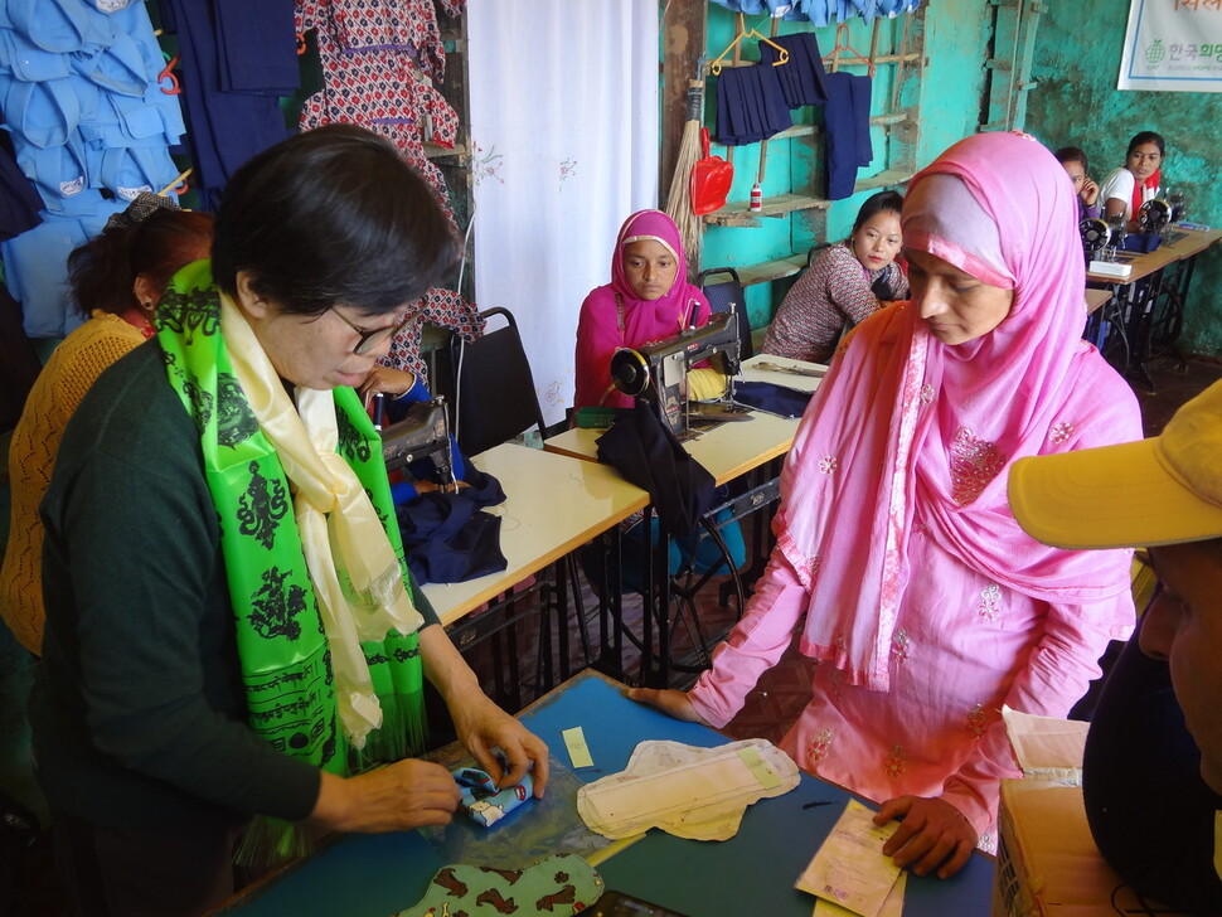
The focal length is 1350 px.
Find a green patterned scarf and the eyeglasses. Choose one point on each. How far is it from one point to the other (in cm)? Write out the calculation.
Green patterned scarf: pixel (282, 568), depth ≈ 190.6 cm
Eyeglasses: pixel (377, 331), depth ≈ 184.3 cm
Offset across the image ≈ 35.8 cm
Depth offset = 190.6 - 184.3 = 6.3 cm
Straight-line distance = sqrt(offset across the image^2 + depth offset^2) = sqrt(35.8^2 + 6.3^2) = 36.4 cm
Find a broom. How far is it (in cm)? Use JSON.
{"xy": [684, 178], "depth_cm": 466.0}
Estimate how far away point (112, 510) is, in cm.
175.0
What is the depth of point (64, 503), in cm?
178.1
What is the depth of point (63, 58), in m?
2.939
